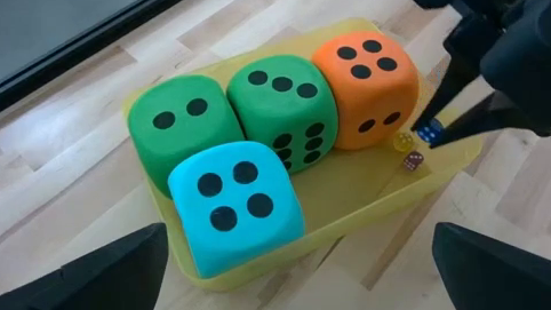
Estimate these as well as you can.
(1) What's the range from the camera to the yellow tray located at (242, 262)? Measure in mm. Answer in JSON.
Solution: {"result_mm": 236}
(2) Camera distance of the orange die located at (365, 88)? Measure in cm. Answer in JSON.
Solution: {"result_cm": 30.6}
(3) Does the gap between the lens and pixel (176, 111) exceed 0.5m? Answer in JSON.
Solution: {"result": false}
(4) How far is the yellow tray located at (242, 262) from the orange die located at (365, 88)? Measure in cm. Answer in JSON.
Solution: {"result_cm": 17.0}
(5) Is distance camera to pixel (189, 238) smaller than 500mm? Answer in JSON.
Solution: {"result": true}
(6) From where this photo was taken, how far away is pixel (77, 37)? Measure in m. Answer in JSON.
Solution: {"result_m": 0.432}
